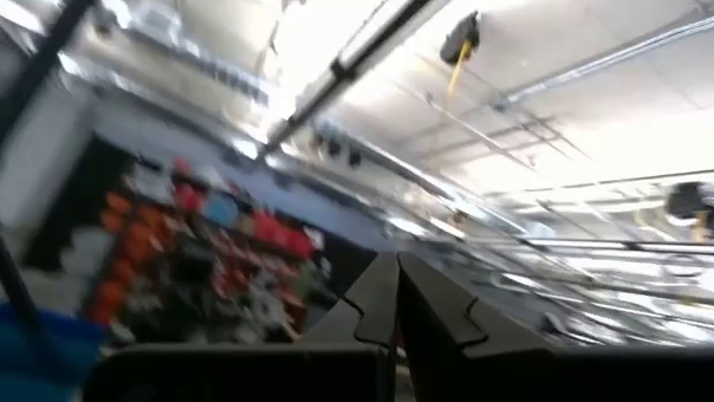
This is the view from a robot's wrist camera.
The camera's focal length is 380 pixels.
depth from camera for point 272,99
Round it. Don't use digits.
Answer: Three hundred seventy centimetres.
Need depth of point 108,27 from the camera. Round it. Don't use digits.
Answer: Three hundred forty-eight centimetres.
If you stretched a string from point 390,69 straight to point 702,70, how long would it be? Round it. Don't use digits.
Answer: One hundred ninety-six centimetres.
Depth order question: does point 390,69 come after point 594,209 going away from the camera? Write 1 for yes and 0 for no.
Answer: 0
Distance, point 108,27 to point 427,164? Round it. Don't use digits.
Answer: Three hundred forty-three centimetres.
Now determine: point 702,70 or point 303,180, which is farther from the camera?
Answer: Point 303,180.
At what distance from the camera does point 427,164 appear? Round it. Don't use digits.
Answer: Four hundred thirty-nine centimetres.
